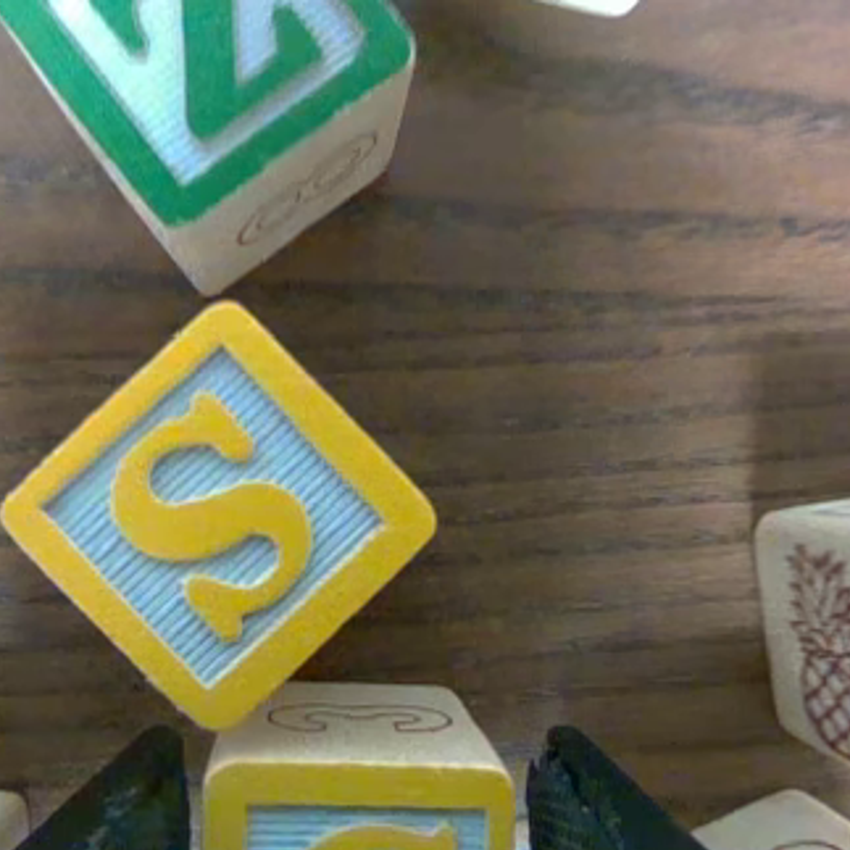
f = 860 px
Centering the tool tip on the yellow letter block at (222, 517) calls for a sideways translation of 0.01 meters left.
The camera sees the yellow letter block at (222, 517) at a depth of 0.08 meters.
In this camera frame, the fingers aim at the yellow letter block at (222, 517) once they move up.
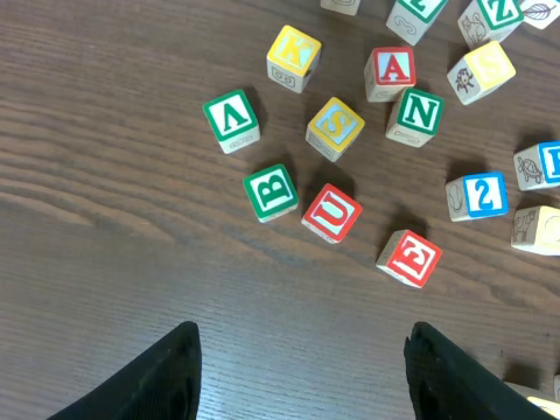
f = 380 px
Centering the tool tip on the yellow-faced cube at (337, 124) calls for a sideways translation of 0.03 meters right.
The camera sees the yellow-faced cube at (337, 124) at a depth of 0.26 meters.
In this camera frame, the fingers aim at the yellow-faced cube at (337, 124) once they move up.
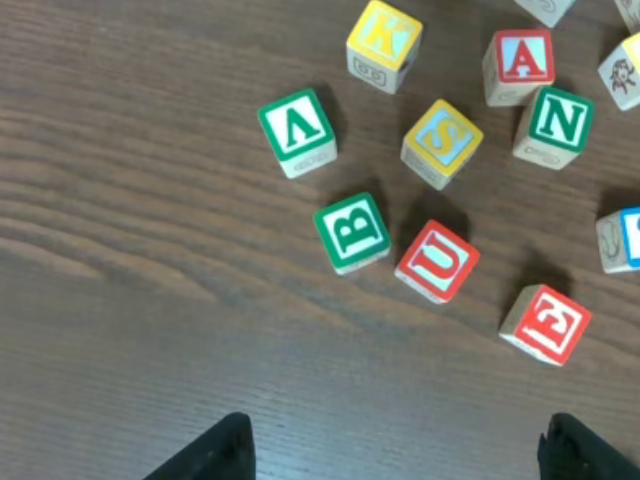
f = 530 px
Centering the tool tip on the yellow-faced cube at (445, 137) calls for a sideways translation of 0.03 meters right.
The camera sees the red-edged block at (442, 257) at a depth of 0.26 meters.
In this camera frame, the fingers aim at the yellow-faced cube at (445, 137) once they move up.
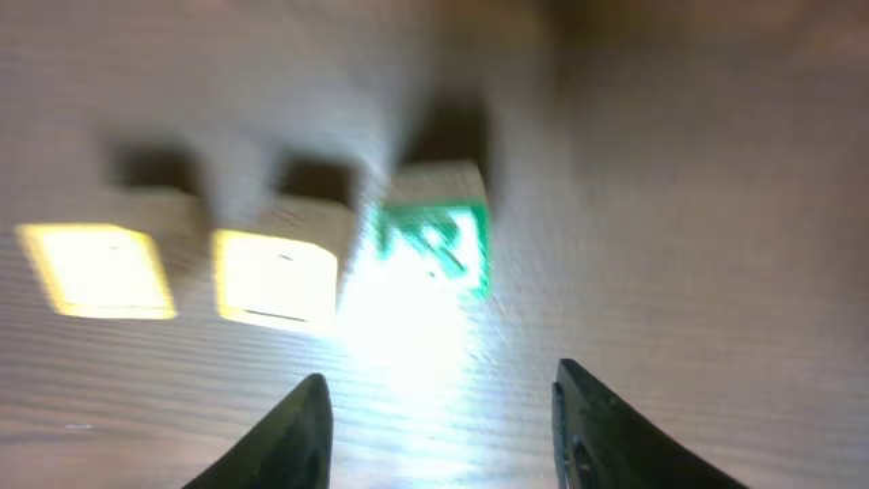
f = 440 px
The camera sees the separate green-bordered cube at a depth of 0.12 meters.
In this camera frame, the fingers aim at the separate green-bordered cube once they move up.
